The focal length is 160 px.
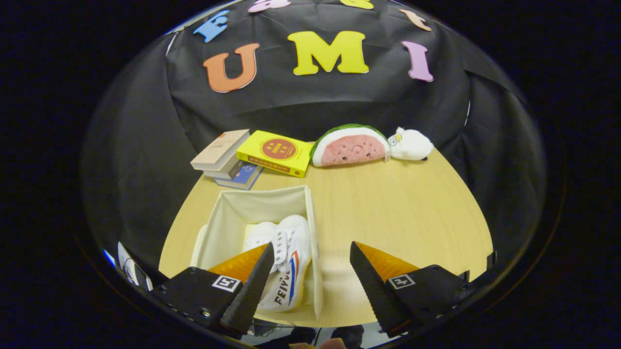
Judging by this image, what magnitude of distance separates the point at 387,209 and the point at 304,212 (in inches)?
9.61

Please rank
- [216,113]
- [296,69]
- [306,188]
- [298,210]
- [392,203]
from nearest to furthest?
[306,188]
[298,210]
[392,203]
[296,69]
[216,113]

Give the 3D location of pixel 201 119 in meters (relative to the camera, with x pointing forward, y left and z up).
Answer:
(0.695, 0.694, 0.408)

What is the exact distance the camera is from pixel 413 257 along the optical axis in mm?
270

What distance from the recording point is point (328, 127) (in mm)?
769

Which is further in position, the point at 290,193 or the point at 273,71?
the point at 273,71

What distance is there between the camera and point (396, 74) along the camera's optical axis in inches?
20.73

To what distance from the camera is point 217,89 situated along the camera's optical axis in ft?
1.94

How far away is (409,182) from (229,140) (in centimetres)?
74.3

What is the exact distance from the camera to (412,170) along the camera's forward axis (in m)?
0.52

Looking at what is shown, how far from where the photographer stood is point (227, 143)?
0.57 m

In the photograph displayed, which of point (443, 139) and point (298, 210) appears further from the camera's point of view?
point (443, 139)

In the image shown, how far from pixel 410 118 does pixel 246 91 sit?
0.89 metres

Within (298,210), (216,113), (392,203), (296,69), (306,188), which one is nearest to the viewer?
(306,188)

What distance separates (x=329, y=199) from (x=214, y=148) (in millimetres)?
527

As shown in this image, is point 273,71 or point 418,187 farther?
point 273,71

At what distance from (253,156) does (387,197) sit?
18.27 inches

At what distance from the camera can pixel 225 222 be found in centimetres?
29.2

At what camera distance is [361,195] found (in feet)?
1.52

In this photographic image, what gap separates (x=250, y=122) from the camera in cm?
74.5

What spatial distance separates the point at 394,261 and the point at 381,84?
824mm

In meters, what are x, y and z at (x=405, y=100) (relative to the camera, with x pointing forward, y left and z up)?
(0.620, -0.476, 0.470)

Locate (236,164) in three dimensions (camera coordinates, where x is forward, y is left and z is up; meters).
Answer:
(0.529, 0.294, 0.058)
